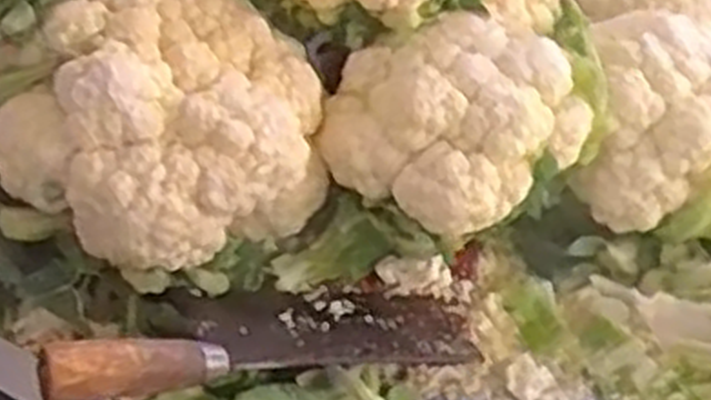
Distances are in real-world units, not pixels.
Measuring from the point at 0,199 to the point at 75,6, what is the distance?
0.420 feet

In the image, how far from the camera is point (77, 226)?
66.3 centimetres

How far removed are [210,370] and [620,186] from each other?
30.6 cm

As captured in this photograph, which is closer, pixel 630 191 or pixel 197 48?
pixel 197 48

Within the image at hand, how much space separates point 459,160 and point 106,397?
0.245 m

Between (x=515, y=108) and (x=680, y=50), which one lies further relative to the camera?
(x=680, y=50)

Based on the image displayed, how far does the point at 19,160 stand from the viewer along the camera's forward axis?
66.4 cm

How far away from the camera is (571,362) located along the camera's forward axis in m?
0.739

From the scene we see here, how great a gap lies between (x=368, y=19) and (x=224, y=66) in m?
0.099

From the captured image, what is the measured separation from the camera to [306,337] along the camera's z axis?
2.231 ft

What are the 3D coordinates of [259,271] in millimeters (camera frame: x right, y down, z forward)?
(-62, 46, 720)

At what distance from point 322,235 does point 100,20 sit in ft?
0.676

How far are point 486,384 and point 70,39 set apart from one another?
1.109ft

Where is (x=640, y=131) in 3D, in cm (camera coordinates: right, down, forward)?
(18.2, -4.3, 73.9)

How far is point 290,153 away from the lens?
0.656m

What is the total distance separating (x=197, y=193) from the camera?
0.638 metres

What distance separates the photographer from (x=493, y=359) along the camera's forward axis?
0.741 m

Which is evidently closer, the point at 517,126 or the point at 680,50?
the point at 517,126

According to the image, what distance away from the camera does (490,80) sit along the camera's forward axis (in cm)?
67.8

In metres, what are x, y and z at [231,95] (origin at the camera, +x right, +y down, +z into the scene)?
(-0.071, -0.060, 0.645)

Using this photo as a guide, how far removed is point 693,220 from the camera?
2.461 ft
